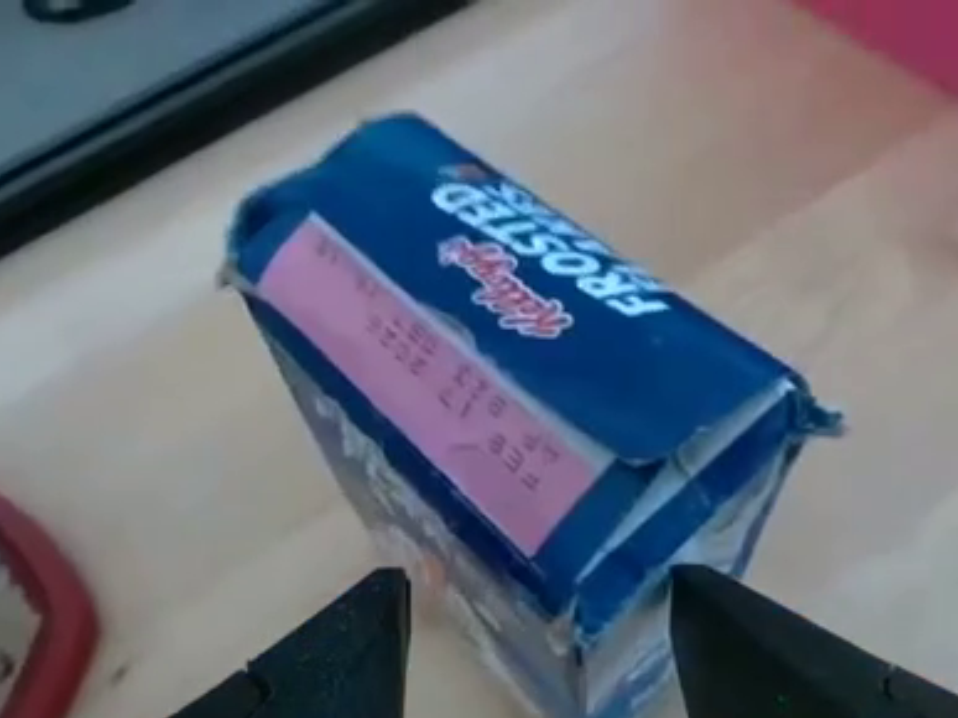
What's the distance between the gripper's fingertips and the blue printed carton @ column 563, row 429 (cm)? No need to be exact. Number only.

3

